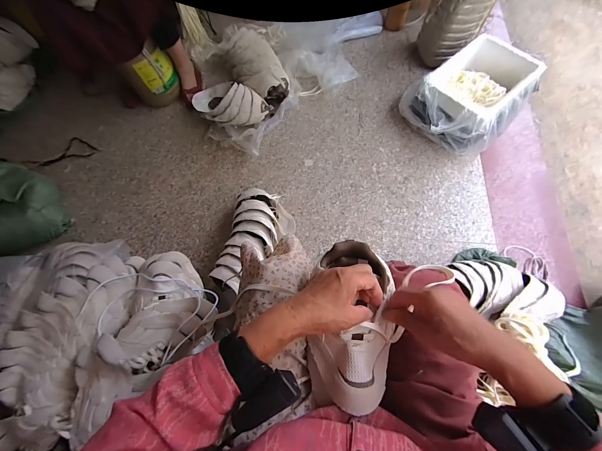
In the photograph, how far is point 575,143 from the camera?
3.259ft

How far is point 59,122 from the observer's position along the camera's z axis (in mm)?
1130

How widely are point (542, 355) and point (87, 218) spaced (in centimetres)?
133.7

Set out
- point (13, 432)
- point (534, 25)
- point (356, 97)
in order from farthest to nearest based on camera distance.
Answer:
point (534, 25)
point (356, 97)
point (13, 432)

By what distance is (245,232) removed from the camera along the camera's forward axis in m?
0.774

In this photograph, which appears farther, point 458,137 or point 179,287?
point 458,137

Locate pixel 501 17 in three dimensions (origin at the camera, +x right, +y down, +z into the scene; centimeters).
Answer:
(96.1, -99.5, 123.1)

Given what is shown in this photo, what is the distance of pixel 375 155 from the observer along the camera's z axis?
0.976m

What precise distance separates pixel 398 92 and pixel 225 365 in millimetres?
1177

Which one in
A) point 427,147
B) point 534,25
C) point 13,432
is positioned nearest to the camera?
point 13,432

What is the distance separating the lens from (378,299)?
34.1cm

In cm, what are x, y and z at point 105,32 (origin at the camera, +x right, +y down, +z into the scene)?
(-67.2, -66.5, 88.6)

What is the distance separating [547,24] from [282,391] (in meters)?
1.931

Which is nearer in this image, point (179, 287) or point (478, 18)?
point (179, 287)

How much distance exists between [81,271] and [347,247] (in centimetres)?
73.6

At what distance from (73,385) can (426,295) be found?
68.9 centimetres

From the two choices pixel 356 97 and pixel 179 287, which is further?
pixel 356 97

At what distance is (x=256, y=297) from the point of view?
0.392 m

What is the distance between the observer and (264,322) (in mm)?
277

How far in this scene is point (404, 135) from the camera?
1002 millimetres

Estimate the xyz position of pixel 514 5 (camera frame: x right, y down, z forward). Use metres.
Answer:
(1.062, -1.094, 1.280)

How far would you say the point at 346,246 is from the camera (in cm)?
40.1

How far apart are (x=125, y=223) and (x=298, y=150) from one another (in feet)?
2.227
